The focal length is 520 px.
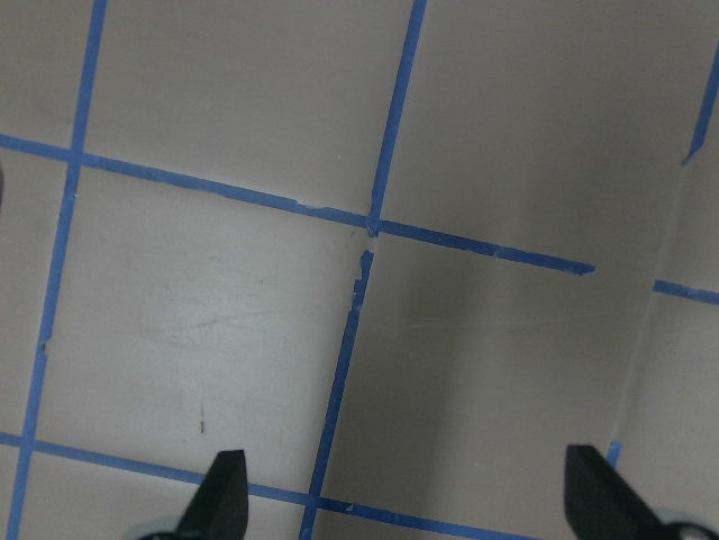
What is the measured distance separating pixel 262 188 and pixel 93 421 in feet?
0.778

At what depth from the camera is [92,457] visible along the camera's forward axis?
0.432 meters

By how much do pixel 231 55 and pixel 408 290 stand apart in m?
0.230

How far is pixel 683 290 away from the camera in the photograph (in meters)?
0.428

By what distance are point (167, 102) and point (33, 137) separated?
10.9cm

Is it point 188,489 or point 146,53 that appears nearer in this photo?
point 146,53

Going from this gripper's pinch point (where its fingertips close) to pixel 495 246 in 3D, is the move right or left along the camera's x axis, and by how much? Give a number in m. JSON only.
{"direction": "right", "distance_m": 0.095}

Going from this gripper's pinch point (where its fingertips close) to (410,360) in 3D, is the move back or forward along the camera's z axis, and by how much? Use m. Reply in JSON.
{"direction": "forward", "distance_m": 0.269}

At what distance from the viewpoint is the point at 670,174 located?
0.418 meters

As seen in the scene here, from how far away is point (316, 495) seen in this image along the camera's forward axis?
1.438 feet

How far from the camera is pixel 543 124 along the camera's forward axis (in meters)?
0.413

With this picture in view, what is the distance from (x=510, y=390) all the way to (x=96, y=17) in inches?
17.37

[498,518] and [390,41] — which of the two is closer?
[390,41]

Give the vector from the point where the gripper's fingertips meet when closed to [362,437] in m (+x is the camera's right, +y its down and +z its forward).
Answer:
(-0.013, 0.080, 0.274)

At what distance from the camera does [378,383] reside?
430 mm

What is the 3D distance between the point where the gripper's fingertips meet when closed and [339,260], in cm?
27.0

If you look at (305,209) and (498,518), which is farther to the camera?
(498,518)

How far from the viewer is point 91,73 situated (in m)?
0.402

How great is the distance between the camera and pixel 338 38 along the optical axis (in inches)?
15.88

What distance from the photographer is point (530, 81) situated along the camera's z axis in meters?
0.409

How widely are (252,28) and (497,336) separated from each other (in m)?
0.311

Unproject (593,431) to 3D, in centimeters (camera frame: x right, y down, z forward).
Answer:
(19.4, 13.4, 43.8)

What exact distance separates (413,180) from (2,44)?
335 mm

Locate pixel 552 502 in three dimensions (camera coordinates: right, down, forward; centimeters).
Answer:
(16.1, 19.6, 44.3)

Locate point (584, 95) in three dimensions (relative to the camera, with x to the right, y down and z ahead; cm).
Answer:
(17.5, -14.0, 41.1)
